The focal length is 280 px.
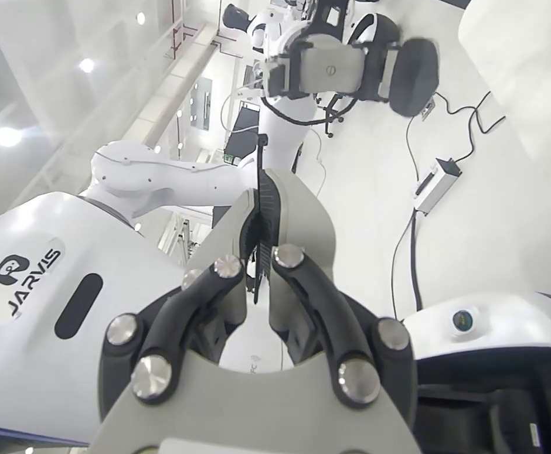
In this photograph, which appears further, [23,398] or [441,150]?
[441,150]

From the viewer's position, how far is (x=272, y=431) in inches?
2.21

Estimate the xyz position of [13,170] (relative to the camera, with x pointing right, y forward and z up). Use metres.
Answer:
(-3.022, 2.803, 0.625)

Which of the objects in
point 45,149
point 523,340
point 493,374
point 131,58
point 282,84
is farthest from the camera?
point 131,58

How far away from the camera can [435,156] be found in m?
1.483

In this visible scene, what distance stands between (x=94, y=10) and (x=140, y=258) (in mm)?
4534

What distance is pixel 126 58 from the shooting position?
154.24 inches

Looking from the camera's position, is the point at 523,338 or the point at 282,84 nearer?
the point at 282,84

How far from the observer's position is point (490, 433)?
639 mm

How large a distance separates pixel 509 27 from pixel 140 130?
5.000 metres

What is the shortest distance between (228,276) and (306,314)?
0.025 m

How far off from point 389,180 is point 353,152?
76.6 cm

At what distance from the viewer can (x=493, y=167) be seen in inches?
44.47

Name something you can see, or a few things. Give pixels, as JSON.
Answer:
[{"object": "black zip tie", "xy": [258, 163]}]

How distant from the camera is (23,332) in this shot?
0.798ft

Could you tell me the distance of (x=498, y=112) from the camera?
1150 mm

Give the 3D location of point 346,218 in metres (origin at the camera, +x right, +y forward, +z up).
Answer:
(0.570, 2.288, 0.080)

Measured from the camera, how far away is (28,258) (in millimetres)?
267
